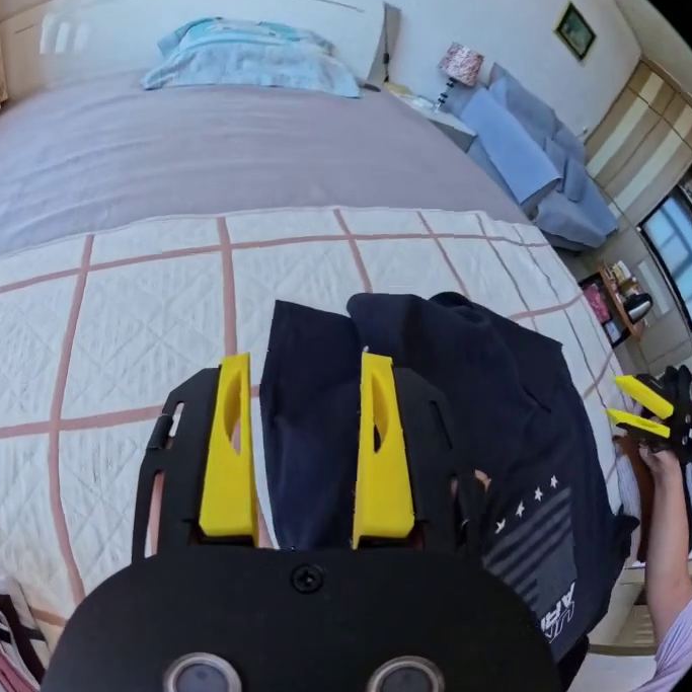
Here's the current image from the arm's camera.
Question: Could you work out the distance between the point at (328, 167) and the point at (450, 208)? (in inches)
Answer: approximately 11.4 inches

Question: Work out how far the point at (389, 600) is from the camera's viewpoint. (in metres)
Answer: approximately 0.041 metres

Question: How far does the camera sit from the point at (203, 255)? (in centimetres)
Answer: approximately 31.7 centimetres

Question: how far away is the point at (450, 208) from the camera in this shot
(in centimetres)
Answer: approximately 60.5 centimetres

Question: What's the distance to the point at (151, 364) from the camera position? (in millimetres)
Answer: approximately 239 millimetres

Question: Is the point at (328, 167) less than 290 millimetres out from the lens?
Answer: no

